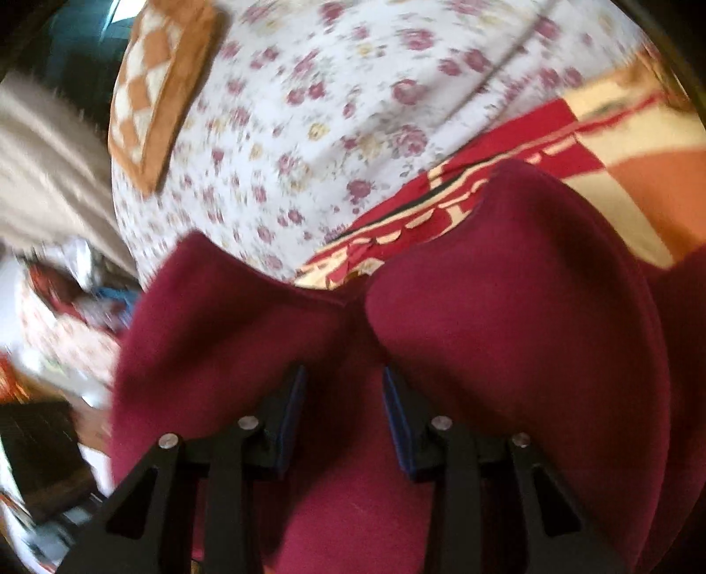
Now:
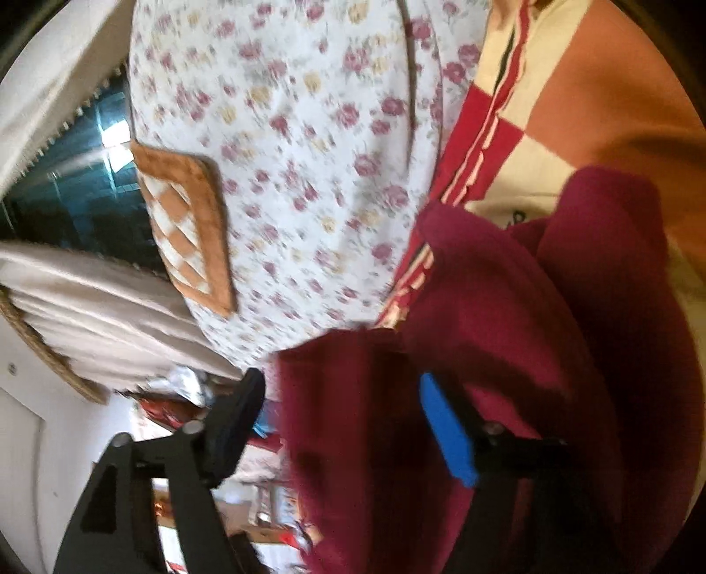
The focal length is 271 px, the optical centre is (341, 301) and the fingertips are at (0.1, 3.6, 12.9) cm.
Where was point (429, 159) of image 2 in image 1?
[473, 127]
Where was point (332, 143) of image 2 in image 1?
[380, 54]
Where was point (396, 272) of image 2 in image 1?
[359, 217]
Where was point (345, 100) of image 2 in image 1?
[427, 26]
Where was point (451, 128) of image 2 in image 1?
[513, 116]
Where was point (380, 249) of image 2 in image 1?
[359, 185]
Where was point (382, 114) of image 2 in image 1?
[461, 58]
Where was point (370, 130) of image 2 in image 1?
[437, 64]
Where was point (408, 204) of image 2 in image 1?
[420, 155]
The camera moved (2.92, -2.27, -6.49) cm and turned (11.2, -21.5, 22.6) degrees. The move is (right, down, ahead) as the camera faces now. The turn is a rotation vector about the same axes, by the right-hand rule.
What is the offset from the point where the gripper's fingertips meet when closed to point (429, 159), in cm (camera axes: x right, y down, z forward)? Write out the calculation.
Same point in image 1: (473, 127)
Lens distortion: large, but it has little effect on this depth
Corrected for the turn = (473, 127) rotated by (-11.2, 21.5, -22.6) degrees = (515, 105)
Parallax in x = 515 - 429 = 86 px
Pixels from centre = 515 - 341 = 174 px
Depth = (focal length * move right - pixels from centre * move ahead) / parallax = (271 * 2.92 - 174 * (-6.49)) / 86 = (791.32 - (-1129.26)) / 86 = 1920.58 / 86 = 22.3 cm
Right of the camera: about 8.3 cm
Down from the camera: about -13.5 cm
Offset = (right, down, depth) - fingertips = (8.3, -13.5, 22.3) - (0.1, 3.6, 12.9) = (8.2, -17.1, 9.4) cm
Is that point where the fingertips would close? no
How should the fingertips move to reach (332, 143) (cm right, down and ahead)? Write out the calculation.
Same point in image 1: (380, 54)
Lens distortion: too large to triangulate
Depth: about 25.9 cm
Right of the camera: about -1.0 cm
Down from the camera: about -17.2 cm
Offset = (right, down, depth) - fingertips = (-1.0, -17.2, 25.9) - (0.1, 3.6, 12.9) = (-1.1, -20.8, 13.0) cm
Is that point where the fingertips would close? no
